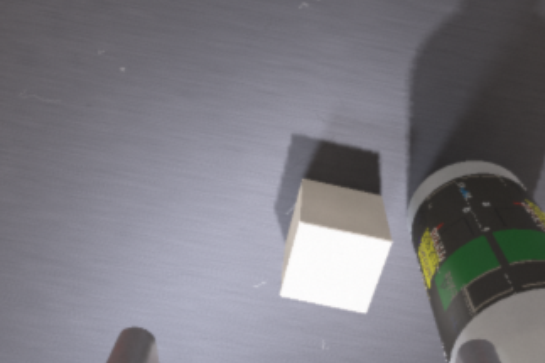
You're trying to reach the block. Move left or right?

Right.

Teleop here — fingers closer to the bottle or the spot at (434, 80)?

The bottle.

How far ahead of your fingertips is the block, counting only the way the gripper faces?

Around 11cm.

